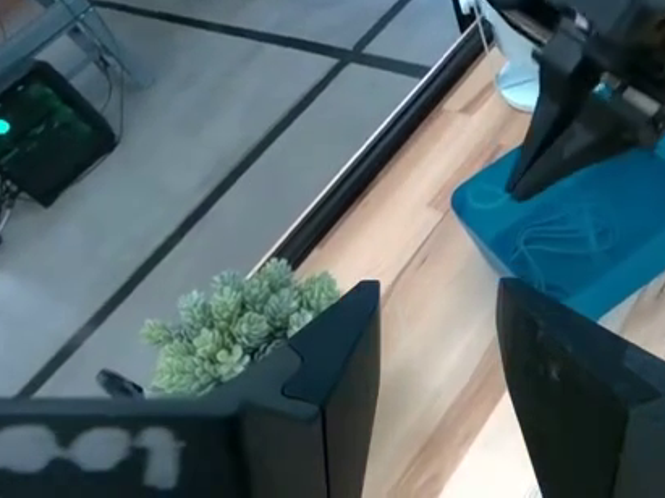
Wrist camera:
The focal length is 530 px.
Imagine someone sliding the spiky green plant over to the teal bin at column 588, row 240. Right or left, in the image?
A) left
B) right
B) right
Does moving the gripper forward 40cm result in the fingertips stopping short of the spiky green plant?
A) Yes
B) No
B) No
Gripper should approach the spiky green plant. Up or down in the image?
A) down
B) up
A) down
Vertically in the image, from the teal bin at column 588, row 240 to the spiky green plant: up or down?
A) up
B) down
B) down
